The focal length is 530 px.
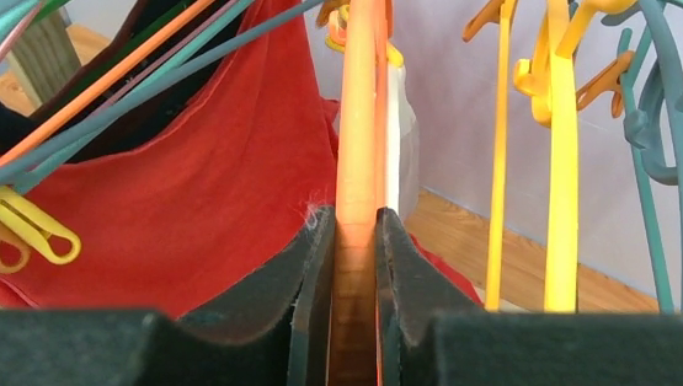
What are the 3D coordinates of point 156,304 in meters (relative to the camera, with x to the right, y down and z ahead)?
(-0.158, 0.095, 0.476)

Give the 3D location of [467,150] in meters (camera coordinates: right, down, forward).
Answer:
(0.160, -0.055, 0.663)

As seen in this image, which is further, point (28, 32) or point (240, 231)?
point (240, 231)

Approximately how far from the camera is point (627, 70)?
32.7cm

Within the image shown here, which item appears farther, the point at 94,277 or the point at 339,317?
the point at 94,277

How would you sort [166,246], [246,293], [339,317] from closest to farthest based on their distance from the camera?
1. [246,293]
2. [339,317]
3. [166,246]

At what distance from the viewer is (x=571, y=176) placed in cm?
16.7

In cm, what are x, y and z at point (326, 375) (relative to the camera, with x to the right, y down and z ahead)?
(-0.3, 3.9, 11.7)

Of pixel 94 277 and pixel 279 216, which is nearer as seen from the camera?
pixel 94 277

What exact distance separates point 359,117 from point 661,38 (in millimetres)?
154

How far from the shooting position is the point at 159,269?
0.457m

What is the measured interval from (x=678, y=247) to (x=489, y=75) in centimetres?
31.6

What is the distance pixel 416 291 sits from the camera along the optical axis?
0.088m

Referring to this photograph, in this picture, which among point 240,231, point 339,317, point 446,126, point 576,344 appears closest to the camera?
point 576,344

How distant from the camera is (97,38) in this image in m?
0.877

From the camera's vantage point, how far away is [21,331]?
36 mm

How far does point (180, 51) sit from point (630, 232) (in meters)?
0.559

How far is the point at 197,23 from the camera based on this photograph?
345 mm

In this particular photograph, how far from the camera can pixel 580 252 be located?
725mm

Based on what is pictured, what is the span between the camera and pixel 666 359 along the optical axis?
3.2 cm

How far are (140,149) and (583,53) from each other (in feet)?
1.316

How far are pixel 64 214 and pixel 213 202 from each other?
159mm

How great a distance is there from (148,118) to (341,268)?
0.300 meters
